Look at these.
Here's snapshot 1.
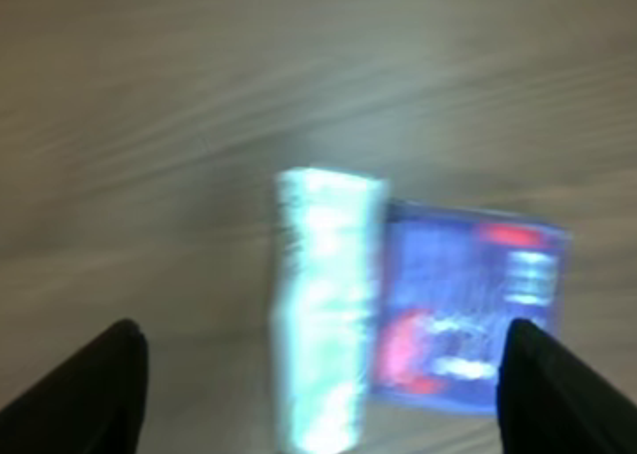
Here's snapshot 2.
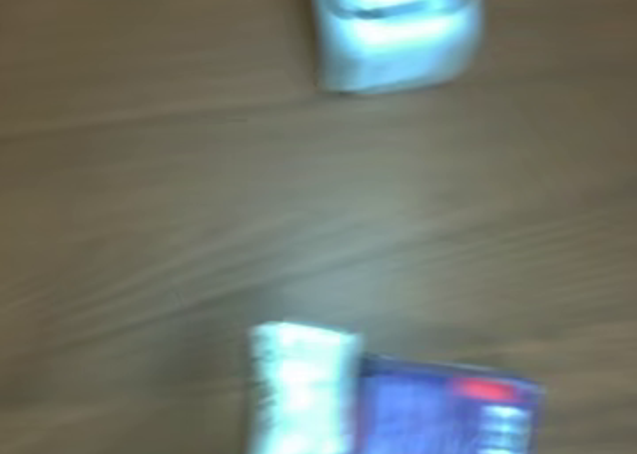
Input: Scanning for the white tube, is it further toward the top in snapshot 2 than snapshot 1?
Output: no
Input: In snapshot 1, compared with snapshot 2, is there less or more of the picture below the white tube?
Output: more
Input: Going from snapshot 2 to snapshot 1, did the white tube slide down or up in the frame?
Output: up
